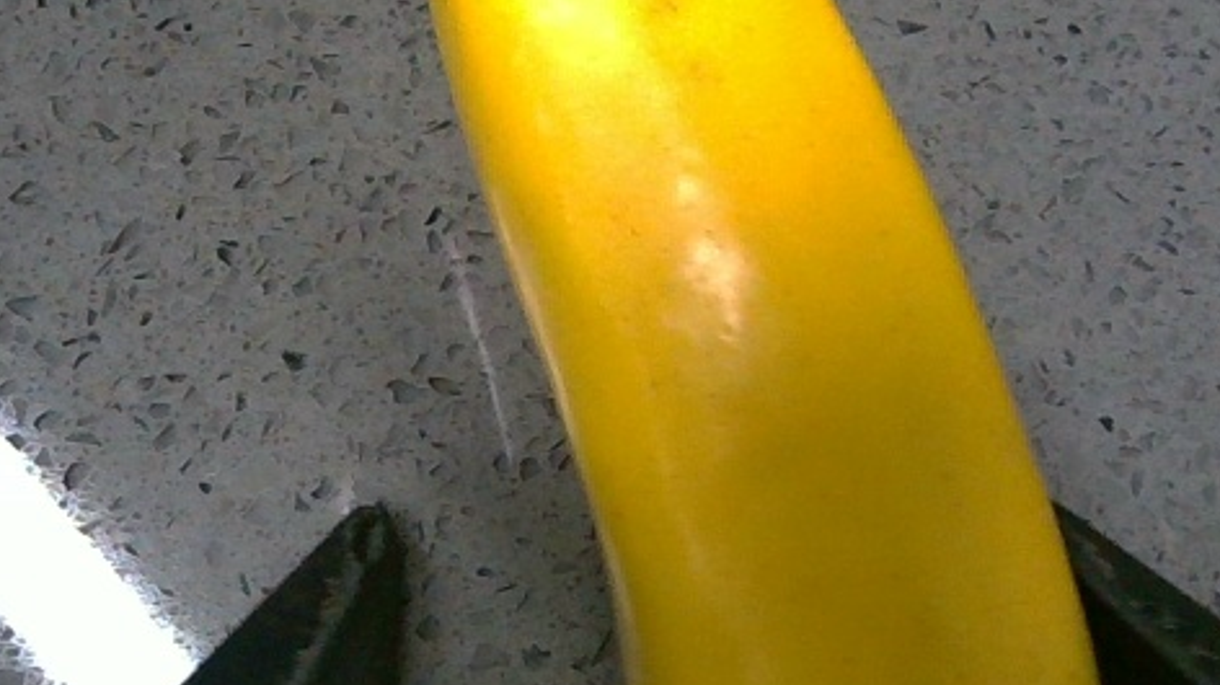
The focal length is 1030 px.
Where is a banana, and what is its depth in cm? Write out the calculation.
Location: (704, 182)
Opposite edges: (545, 363), (961, 269)
Apparent size = √((961 − 545)² + (363 − 269)²) = 426 px
Actual size ≈ 3.4 cm
Depth = focal length × actual size / apparent size = 1030 × 3.4 / 426 = 8.2 cm
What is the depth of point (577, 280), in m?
0.080
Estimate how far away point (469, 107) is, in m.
0.090
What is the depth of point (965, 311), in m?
0.081
